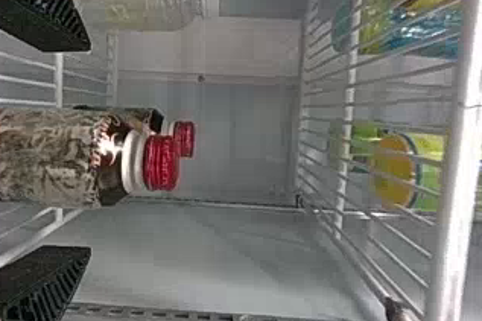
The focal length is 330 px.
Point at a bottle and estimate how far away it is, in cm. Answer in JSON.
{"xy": [61, 158], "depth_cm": 19.8}
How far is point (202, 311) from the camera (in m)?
0.22
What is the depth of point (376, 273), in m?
0.24
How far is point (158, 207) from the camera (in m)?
0.46
